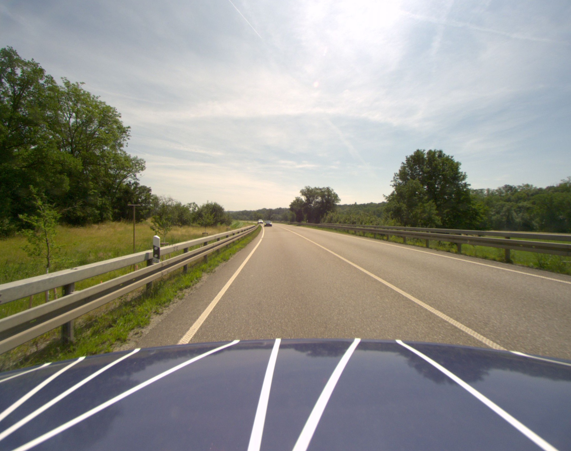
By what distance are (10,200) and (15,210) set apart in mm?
4432

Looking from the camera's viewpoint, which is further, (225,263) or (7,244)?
(7,244)

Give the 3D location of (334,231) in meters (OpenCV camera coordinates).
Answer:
(5.42, 0.69, 26.50)

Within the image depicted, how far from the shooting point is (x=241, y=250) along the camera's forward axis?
12921mm

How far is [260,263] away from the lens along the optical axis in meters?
9.24

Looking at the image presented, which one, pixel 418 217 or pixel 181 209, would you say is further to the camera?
pixel 181 209

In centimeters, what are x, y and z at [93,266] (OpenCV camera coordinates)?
(-1493, 319, 1784)

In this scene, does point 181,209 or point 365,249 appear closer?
point 365,249

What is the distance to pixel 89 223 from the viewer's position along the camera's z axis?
114ft

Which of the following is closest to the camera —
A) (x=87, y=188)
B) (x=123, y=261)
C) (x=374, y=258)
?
(x=374, y=258)

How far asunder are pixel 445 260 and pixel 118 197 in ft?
177

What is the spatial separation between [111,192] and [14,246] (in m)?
27.6

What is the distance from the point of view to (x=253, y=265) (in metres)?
8.81

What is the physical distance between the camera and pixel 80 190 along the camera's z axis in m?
34.7

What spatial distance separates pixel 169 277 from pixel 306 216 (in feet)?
196

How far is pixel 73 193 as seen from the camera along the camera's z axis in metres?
33.6

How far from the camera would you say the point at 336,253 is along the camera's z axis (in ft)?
36.3

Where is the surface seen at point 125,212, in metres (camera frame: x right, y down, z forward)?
(-31.25, -2.59, 44.65)

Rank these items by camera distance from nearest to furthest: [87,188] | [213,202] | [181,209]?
[87,188], [181,209], [213,202]

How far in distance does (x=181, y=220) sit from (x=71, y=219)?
22.4 metres

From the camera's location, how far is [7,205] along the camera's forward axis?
23.0 m

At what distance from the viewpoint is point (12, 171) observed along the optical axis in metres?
23.4

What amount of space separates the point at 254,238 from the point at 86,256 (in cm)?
1318
